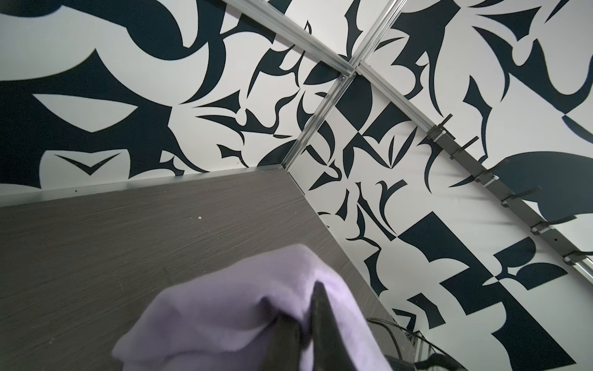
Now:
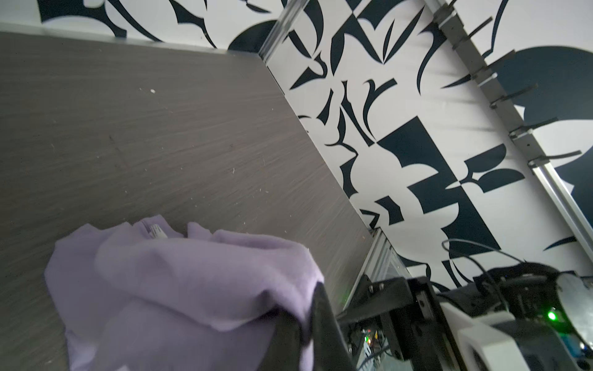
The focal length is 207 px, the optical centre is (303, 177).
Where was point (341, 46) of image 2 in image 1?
[351, 156]
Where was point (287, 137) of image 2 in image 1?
[310, 239]
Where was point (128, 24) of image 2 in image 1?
[186, 166]
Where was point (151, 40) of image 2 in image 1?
[200, 172]
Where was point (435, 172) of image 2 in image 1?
[466, 266]
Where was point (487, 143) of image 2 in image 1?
[511, 236]
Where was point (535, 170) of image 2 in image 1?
[574, 266]
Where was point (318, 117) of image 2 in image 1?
[337, 213]
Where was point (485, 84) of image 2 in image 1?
[490, 185]
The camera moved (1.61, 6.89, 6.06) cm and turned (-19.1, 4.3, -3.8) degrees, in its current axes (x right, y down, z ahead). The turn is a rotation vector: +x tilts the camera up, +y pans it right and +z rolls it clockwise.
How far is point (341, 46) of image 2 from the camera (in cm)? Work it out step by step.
Same point in image 1: (351, 156)
Lens distortion: small, but non-square pixels can throw off triangulation
Estimated depth ≈ 62.9 cm
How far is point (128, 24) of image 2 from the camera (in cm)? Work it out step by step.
Same point in image 1: (186, 166)
Lens distortion: small, but non-square pixels can throw off triangulation
Estimated depth ≈ 42.7 cm
